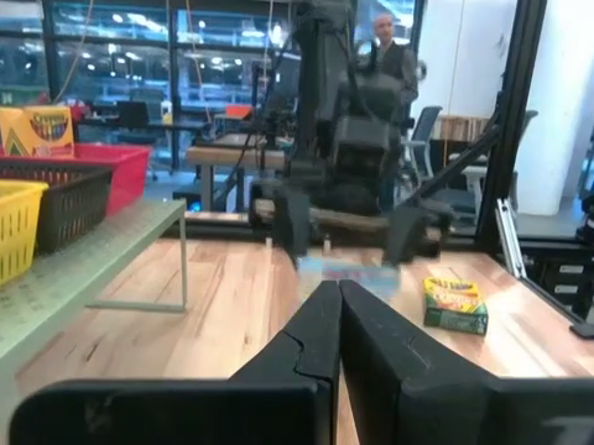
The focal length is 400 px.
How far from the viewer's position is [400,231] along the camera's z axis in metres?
0.333

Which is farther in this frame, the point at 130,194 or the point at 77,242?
the point at 130,194

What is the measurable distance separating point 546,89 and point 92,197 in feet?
12.895

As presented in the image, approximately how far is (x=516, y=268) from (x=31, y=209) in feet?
2.258

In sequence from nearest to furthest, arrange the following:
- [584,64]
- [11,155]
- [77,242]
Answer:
[77,242]
[11,155]
[584,64]

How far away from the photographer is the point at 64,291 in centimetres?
24.8

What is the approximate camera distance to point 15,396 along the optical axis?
197 millimetres

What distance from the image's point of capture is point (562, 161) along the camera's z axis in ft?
11.153

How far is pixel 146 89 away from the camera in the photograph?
11.900ft

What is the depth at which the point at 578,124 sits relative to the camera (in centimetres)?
332.7

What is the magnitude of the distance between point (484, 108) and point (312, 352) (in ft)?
13.774

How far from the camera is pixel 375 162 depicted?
0.346 meters

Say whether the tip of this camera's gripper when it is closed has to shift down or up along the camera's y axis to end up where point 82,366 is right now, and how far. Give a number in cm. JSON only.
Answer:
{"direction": "down", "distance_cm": 12.0}

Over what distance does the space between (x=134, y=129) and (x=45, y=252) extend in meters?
3.760

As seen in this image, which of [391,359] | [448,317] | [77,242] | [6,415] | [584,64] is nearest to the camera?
[391,359]

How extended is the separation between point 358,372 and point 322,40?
20.68 inches

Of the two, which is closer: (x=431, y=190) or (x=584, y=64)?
(x=431, y=190)

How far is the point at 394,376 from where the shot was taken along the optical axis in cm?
6.0

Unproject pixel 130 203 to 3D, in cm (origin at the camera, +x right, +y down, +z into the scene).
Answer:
(-17.9, -2.1, 43.4)

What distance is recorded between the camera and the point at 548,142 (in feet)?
11.184

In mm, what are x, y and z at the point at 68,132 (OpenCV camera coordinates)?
(-242, -95, 427)

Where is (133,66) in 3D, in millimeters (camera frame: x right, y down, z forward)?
(-1454, -1388, 3581)

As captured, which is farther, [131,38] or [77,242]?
[131,38]

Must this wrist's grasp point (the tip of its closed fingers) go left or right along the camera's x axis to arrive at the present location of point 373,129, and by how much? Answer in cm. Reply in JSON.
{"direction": "right", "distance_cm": 5.3}

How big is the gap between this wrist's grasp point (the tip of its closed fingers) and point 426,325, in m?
0.434

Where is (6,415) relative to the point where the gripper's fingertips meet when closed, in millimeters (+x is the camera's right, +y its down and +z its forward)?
(-151, 72, 83)

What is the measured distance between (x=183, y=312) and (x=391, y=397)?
47.2 centimetres
